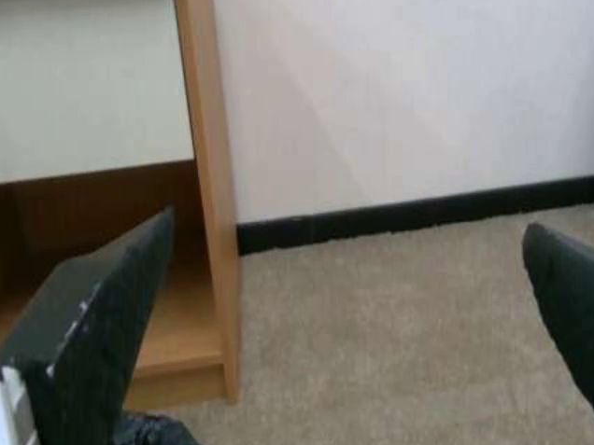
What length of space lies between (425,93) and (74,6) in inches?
24.49

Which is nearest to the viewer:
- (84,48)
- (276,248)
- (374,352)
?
(84,48)

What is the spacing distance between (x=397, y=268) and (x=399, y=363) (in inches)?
8.25

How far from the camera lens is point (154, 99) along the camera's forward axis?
1.586 feet

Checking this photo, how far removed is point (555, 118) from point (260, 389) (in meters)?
0.716

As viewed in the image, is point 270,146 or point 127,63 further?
point 270,146

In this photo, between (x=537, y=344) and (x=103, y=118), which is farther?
(x=537, y=344)

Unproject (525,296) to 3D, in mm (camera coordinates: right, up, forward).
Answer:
(400, -97, 778)

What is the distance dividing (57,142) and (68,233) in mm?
436

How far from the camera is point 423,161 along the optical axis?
917mm

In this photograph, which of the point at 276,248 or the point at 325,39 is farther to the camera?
the point at 276,248

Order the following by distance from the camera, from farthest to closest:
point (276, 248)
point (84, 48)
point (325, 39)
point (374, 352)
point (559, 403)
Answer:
point (276, 248) > point (325, 39) > point (374, 352) > point (559, 403) > point (84, 48)

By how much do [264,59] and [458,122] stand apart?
1.277 feet

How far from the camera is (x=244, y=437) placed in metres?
0.605

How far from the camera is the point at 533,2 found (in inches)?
32.15

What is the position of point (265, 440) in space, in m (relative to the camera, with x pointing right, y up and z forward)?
(-0.039, -0.216, 0.597)

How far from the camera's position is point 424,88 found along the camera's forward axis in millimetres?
860

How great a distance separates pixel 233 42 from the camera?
794mm

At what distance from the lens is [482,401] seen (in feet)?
2.018

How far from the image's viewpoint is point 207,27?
639 mm

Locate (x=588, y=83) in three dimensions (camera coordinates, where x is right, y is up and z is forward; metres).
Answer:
(0.582, 0.208, 0.886)

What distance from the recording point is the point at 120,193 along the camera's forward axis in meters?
0.862

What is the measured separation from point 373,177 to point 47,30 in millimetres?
620
